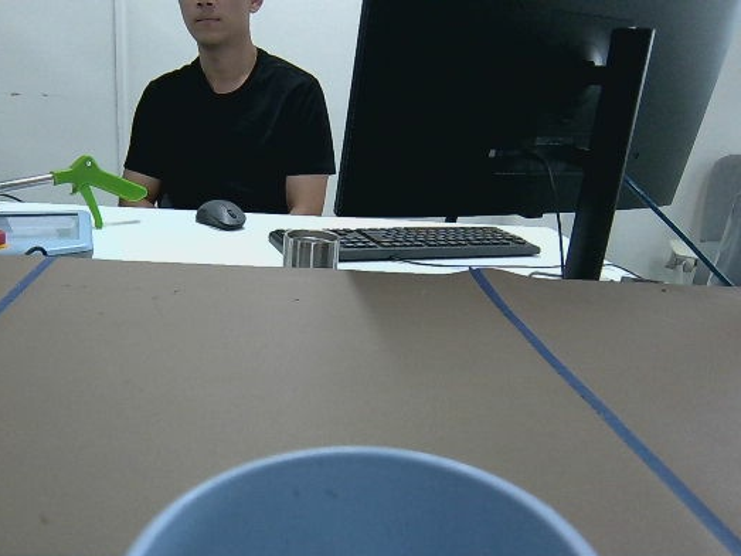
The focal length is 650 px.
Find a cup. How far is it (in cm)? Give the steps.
Position in the image: (308, 247)
Edges: (282, 248), (337, 248)
Apparent size = 337 - 282 = 55 px
Real size ≈ 5.6 cm
Depth = focal length × real size / apparent size = 650 × 5.6 / 55 = 66.2 cm
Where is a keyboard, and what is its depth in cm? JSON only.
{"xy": [459, 240], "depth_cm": 111.3}
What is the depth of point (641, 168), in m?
0.823
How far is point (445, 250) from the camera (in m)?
1.077
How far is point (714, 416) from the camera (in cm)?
39.5
